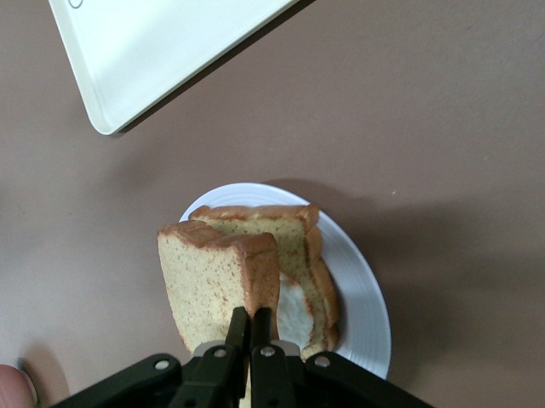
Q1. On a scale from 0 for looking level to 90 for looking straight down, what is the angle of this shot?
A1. 56°

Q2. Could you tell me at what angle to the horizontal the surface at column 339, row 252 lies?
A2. 11°

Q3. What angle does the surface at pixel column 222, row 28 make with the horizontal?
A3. 0°

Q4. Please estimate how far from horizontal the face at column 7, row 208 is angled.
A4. 0°

